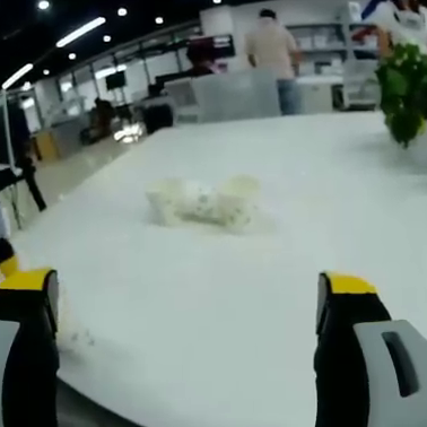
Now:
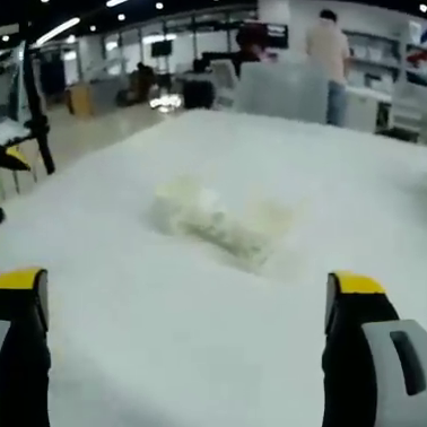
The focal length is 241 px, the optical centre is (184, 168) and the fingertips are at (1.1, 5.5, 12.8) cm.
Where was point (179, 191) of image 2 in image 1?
[167, 187]
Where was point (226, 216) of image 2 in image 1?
[210, 196]
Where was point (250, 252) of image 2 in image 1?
[234, 215]
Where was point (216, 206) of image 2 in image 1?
[201, 189]
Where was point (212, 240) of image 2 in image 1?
[202, 220]
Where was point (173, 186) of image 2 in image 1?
[162, 184]
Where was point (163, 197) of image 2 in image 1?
[155, 192]
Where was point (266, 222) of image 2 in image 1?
[241, 189]
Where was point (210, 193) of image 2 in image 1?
[194, 183]
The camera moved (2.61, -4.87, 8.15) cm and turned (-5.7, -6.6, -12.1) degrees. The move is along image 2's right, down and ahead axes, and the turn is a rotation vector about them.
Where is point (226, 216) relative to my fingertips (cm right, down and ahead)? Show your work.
Same point in image 1: (210, 196)
Lens distortion: small
Without the rotation = (210, 196) rotated by (5.7, 6.6, 12.1) degrees = (234, 180)
Parallax in y = 180 - 216 = -36 px
Pixels from centre = 180 - 168 = 12 px
Depth = (focal length * move down - pixels from centre * move ahead) / parallax = (241 * (-4.87) - 12 * 8.15) / (-36) = (-1173.67 - 97.8) / (-36) = -1271.47 / (-36) = 35.3 cm
Right of the camera ≈ 6.4 cm
Down from the camera ≈ 7.1 cm
Offset = (right, down, depth) - fingertips = (6.4, 7.1, 35.3) - (1.1, 5.5, 12.8) = (5.3, 1.6, 22.5) cm
Between the fingers? no
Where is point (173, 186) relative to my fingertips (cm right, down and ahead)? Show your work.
Same point in image 1: (162, 184)
Lens distortion: small
Without the rotation = (162, 184) rotated by (5.7, 6.6, 12.1) degrees = (189, 158)
Parallax in y = 158 - 186 = -28 px
Pixels from centre = 158 - 168 = -10 px
Depth = (focal length * move down - pixels from centre * move ahead) / parallax = (241 * (-4.87) - (-10) * 8.15) / (-28) = (-1173.67 - (-81.5)) / (-28) = -1092.17 / (-28) = 39.0 cm
Right of the camera = (x - centre x) * depth / focal length = (173 - 184) * 39.0 / 241 = -1.8 cm
Down from the camera = (y - centre y) * depth / focal length = (186 - 168) * 39.0 / 241 = 2.9 cm
Offset = (right, down, depth) - fingertips = (-1.8, 2.9, 39.0) - (1.1, 5.5, 12.8) = (-2.9, -2.6, 26.2) cm
Between the fingers? no
